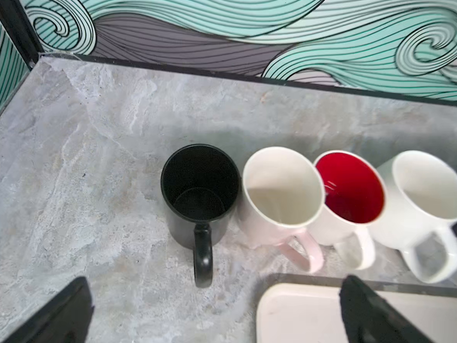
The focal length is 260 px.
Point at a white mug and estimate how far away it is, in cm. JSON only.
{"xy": [428, 197], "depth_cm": 32.5}
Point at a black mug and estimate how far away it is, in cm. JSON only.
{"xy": [200, 178], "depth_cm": 33.2}
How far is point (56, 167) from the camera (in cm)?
36.0
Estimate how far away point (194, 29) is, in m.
0.46
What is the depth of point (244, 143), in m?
0.41
